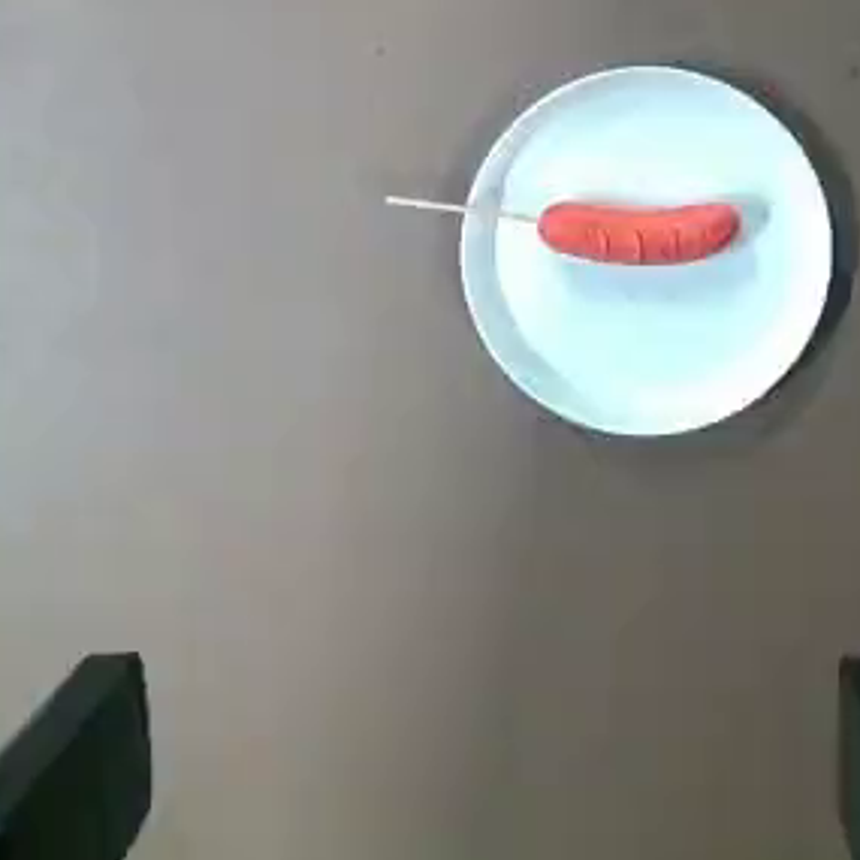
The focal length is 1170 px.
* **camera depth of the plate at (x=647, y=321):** 59.9 cm
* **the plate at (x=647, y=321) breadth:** 18.8 cm
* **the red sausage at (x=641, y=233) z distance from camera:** 56.9 cm
